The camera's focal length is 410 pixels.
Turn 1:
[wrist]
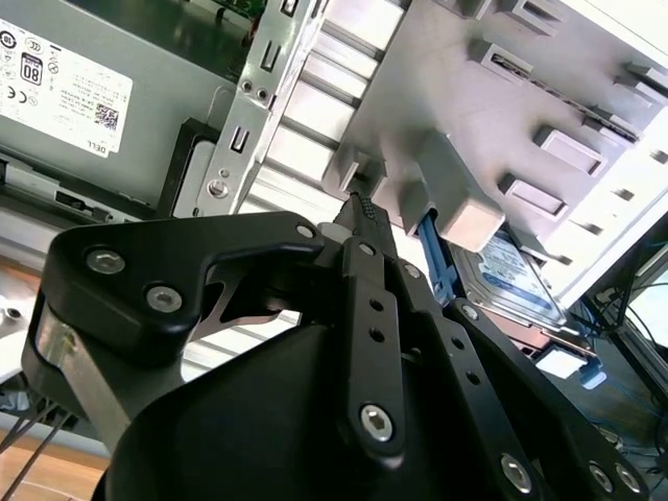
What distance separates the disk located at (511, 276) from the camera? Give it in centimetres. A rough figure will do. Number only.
30

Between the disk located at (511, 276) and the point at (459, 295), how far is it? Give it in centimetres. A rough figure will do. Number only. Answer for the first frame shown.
7

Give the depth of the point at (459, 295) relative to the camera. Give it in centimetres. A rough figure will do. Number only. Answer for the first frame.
25

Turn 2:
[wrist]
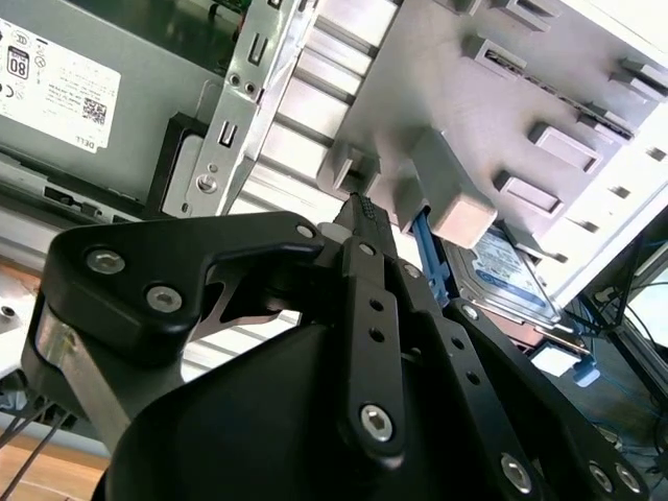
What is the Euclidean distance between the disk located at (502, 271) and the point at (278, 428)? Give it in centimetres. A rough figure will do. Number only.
27

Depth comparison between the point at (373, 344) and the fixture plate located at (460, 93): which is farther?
fixture plate located at (460, 93)

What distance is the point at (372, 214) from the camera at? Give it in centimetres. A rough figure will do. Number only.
15

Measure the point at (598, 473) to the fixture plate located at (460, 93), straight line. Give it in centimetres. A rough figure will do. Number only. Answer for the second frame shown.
30

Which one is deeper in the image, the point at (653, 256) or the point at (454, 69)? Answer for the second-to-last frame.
point at (653, 256)

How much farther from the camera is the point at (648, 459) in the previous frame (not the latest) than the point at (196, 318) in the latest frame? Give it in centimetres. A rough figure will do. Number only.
182

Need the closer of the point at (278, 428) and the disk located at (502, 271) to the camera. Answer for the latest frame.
point at (278, 428)

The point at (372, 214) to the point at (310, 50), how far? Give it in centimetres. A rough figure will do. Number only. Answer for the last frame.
22

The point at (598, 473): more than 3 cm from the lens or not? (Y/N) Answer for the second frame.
Y

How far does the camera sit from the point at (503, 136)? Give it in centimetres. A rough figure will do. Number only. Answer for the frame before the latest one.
34

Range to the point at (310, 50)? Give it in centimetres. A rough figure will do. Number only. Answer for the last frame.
32

